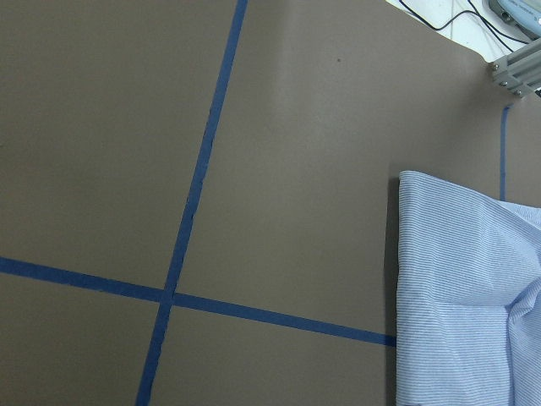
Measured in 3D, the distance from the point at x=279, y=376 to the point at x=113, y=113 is 26 cm.
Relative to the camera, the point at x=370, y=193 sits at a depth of 42 cm.
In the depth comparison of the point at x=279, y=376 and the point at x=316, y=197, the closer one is the point at x=279, y=376.
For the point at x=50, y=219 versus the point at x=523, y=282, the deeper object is the point at x=523, y=282.
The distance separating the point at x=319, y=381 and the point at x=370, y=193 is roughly 19 cm.
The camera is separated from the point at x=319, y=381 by 35 cm.
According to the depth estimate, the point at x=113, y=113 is 32 cm from the camera.
